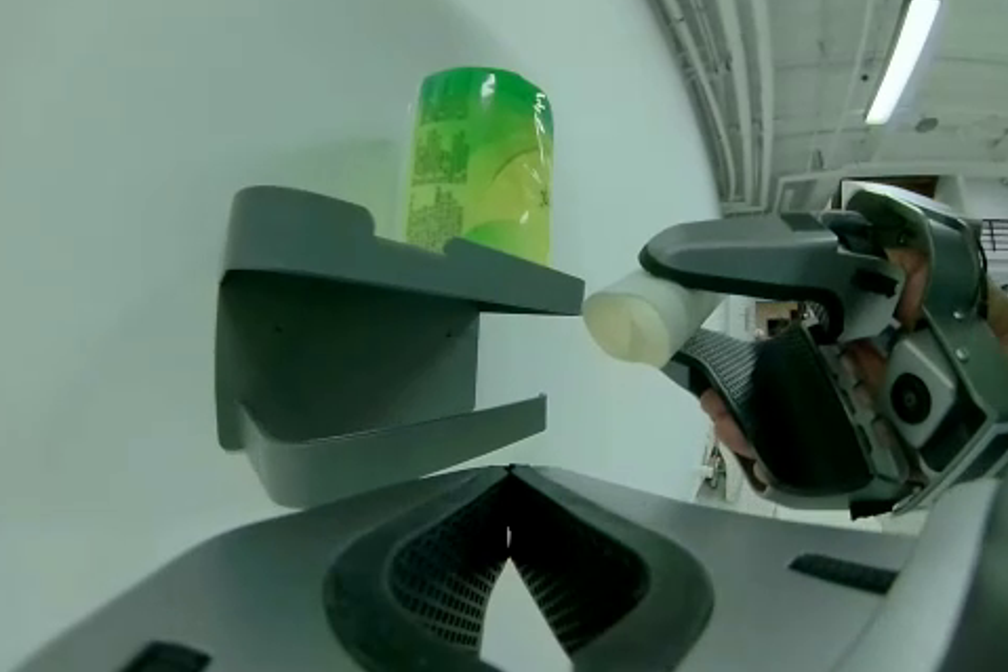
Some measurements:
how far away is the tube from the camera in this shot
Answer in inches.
4.7 inches
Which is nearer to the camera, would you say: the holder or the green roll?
The green roll
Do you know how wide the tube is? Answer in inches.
1.9 inches
